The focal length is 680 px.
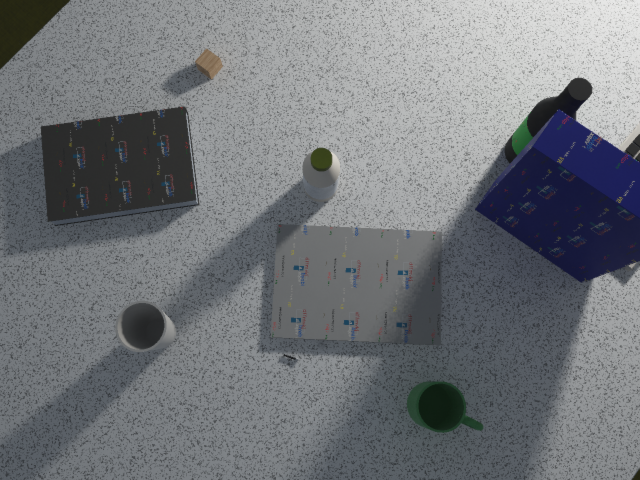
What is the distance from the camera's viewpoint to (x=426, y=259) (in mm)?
1014

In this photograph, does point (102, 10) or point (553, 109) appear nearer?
point (553, 109)

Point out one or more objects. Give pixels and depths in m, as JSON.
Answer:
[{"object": "cube", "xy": [209, 64], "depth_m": 1.057}, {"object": "mug", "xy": [439, 407], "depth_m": 0.977}]

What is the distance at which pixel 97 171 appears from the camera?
1020mm

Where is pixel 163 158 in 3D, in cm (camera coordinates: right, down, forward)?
(-23.5, -12.2, 102.5)

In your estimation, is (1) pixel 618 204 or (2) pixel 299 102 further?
(2) pixel 299 102

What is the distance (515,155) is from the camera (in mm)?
1024

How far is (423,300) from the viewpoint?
1.00 m

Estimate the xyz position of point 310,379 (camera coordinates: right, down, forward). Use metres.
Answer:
(-0.014, 0.202, 0.988)

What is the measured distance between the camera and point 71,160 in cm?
102.3

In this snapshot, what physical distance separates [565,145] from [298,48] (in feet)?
1.62

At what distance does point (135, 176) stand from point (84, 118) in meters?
0.14

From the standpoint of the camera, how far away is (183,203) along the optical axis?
3.360ft

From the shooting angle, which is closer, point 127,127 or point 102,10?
point 127,127

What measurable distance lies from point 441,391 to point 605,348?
251 millimetres

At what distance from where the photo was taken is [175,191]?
1.01 m

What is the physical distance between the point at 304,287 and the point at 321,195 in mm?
138

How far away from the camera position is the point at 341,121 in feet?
3.51
